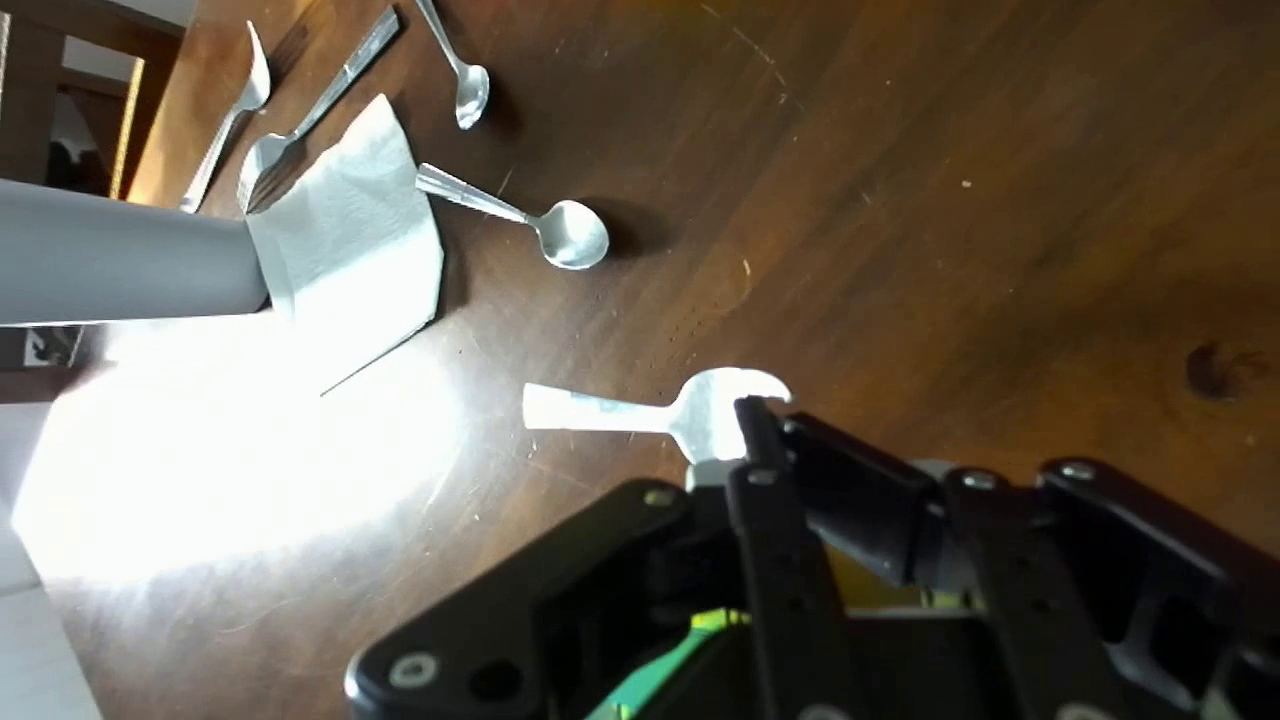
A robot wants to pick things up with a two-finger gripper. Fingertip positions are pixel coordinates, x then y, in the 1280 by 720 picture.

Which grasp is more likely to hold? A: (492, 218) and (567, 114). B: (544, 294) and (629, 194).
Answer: B

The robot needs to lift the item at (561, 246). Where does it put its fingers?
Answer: [[558, 307], [579, 159]]

